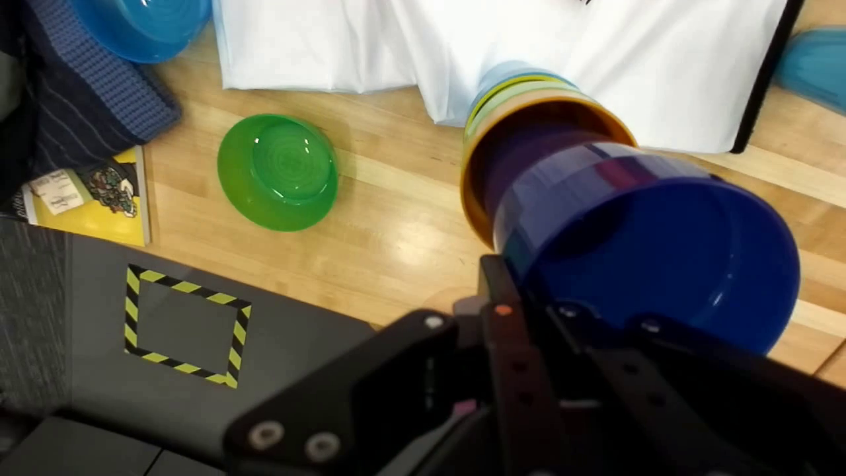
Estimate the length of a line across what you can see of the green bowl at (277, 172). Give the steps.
Real span ≈ 11.5 cm
Edge pixels: (218, 172), (336, 172)
Apparent span = 336 − 218 = 118 px
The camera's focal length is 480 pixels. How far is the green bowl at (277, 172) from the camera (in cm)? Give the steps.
Depth = focal length × real span / apparent span = 480 × 11.5 / 118 = 46.8 cm
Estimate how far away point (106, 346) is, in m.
2.04
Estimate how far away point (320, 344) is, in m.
1.94
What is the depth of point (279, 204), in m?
0.52
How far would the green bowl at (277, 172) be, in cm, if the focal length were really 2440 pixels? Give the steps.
Depth = focal length × real span / apparent span = 2440 × 11.5 / 118 = 237.8 cm
